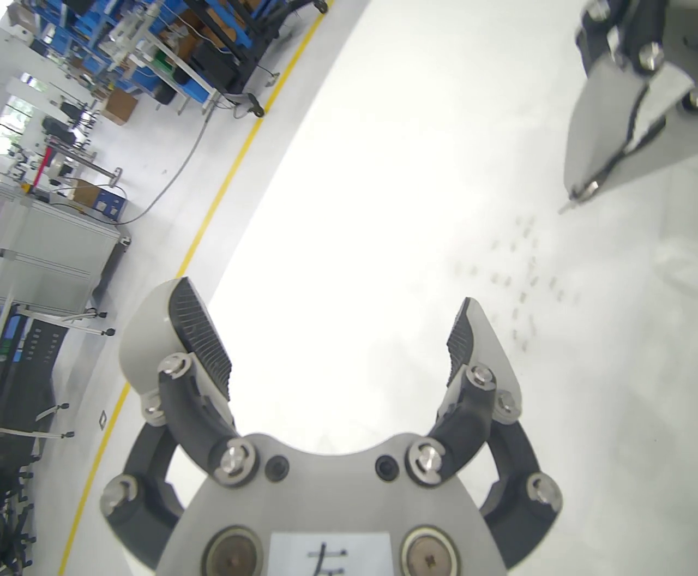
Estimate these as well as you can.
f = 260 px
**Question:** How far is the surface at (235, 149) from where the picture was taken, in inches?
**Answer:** Close to 74.0 in.

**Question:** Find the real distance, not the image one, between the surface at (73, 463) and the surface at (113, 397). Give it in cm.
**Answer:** That's roughly 86.2 cm.

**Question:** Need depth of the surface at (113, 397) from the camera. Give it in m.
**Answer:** Roughly 1.864 m.

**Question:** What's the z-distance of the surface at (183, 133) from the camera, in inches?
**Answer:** Estimated at 101.3 in.

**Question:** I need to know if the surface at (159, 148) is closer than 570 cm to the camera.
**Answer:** yes

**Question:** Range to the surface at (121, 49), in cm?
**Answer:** Roughly 185.5 cm.

